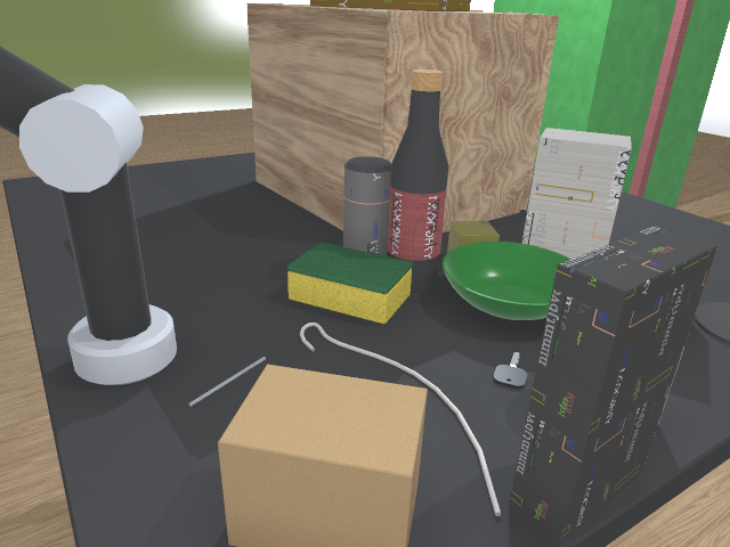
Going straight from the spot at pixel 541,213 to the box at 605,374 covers 16.5 inches.
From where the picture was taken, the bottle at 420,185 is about 22.5 inches away.
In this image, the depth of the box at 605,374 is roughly 11.2 inches.
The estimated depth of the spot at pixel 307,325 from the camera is 21.7 inches.
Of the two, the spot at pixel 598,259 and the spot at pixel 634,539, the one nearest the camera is the spot at pixel 598,259.
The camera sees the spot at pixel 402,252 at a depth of 24.0 inches.
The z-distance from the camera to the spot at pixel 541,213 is 26.5 inches.
